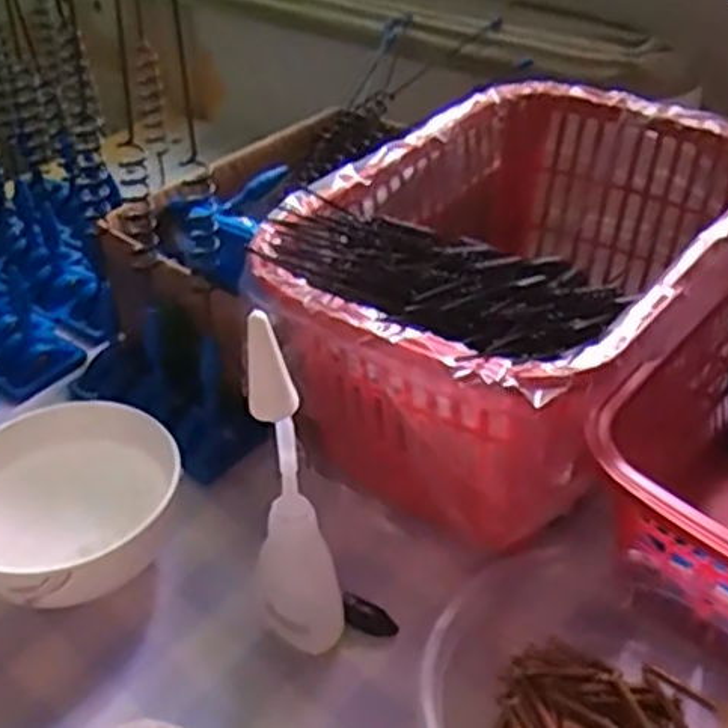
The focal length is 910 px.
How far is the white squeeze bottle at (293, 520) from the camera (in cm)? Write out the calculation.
Edges: (247, 316), (321, 653)
Physical size ≈ 11.3 cm
Size in pixels = √((321 - 247)² + (653 - 316)²) = 345 px
Distance from the camera = focal length × physical size / size in pixels = 910 × 11.3 / 345 = 29.8 cm
